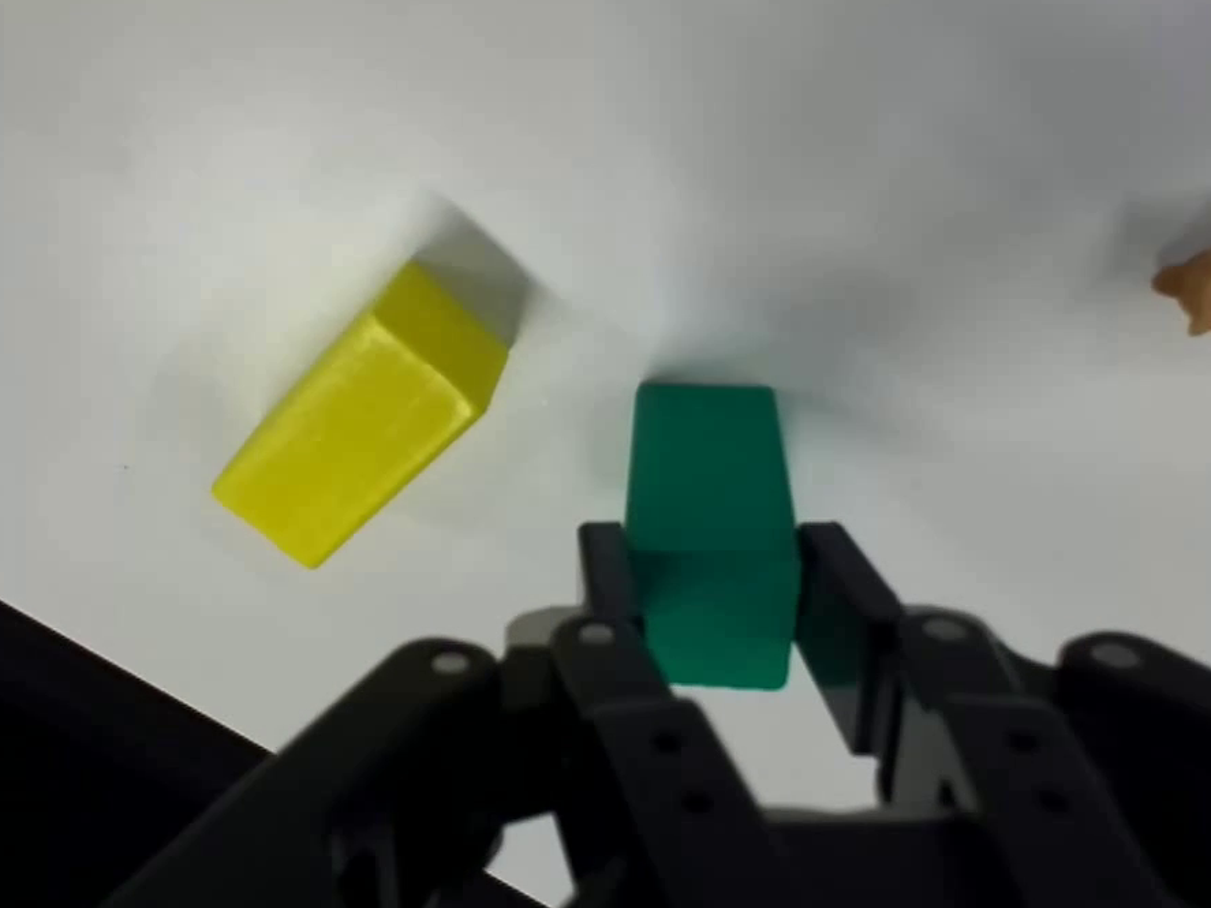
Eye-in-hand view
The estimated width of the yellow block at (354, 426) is 1.1 in.
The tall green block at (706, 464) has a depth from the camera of 7.3 in.
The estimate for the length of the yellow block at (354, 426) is 2.5 in.
